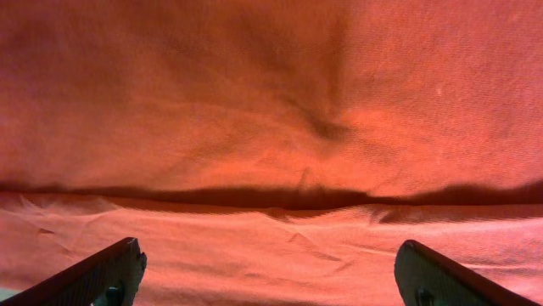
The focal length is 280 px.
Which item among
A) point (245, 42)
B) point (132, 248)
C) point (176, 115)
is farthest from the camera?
point (176, 115)

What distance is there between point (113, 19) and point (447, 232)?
0.193 meters

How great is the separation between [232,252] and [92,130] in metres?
0.111

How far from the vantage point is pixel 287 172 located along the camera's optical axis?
5.66 inches

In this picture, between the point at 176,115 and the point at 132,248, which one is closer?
the point at 132,248

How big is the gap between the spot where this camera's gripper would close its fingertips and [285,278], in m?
0.086

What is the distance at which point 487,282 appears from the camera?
0.209ft

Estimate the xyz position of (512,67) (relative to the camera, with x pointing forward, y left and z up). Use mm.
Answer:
(107, -96, 33)

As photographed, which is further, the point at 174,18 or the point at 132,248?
the point at 174,18

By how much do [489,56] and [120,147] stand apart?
0.612ft

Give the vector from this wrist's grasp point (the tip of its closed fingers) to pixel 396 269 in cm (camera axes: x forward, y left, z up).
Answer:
(0.2, -4.5, -0.6)

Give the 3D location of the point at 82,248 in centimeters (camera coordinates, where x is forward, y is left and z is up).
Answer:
(20.1, 13.7, -7.1)

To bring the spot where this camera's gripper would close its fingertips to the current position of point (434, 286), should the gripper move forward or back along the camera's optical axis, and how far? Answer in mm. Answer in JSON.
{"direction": "back", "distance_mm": 20}

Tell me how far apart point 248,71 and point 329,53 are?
0.125 feet

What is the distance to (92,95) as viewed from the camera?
0.501 feet

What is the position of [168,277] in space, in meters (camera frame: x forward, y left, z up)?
(0.191, 0.070, -0.087)

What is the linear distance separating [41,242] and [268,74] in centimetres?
21.9

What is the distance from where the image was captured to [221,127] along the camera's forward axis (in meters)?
0.143

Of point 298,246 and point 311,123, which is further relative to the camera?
point 298,246

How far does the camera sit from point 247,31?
0.405 ft

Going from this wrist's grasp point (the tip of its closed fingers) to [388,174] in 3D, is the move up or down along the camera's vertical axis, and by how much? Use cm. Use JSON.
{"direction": "up", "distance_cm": 2.4}

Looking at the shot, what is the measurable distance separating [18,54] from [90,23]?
54 millimetres

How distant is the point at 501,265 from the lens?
0.441 feet

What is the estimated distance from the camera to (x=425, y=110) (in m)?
0.119

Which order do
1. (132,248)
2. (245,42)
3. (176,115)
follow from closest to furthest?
1. (132,248)
2. (245,42)
3. (176,115)

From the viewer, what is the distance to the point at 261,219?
0.491 feet

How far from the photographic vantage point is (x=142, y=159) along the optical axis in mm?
161
